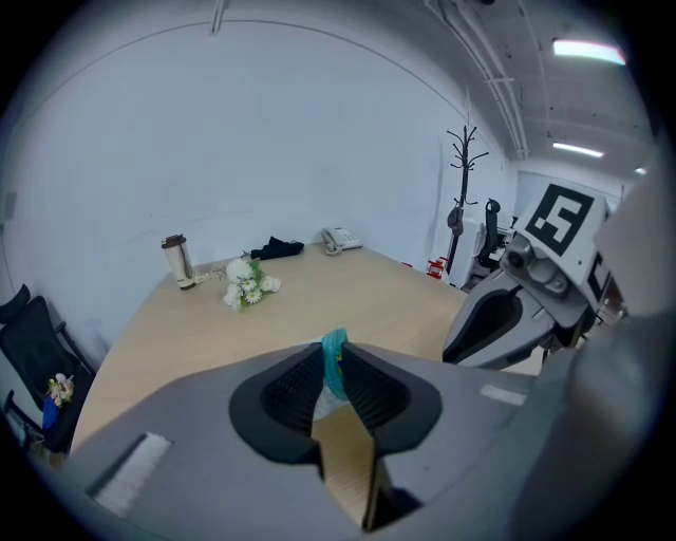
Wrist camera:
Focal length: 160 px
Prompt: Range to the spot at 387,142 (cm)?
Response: 89.3 cm

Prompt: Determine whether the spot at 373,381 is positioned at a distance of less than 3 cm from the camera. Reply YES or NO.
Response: NO

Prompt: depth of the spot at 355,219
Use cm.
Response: 98.8 cm

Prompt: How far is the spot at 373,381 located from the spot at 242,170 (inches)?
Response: 34.2 in

